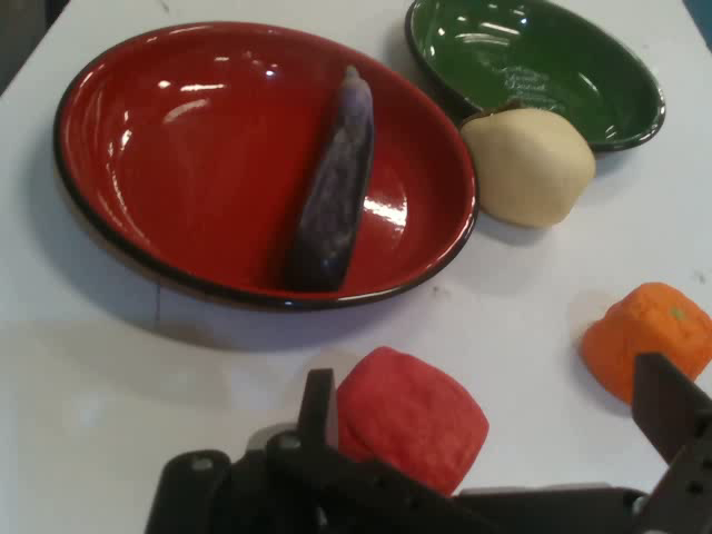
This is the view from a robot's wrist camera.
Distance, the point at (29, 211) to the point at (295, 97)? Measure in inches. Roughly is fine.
8
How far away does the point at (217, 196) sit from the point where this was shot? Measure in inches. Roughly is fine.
16
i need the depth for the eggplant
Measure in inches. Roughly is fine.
15
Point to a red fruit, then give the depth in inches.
(412, 417), 10 in
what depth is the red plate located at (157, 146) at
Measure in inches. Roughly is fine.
16
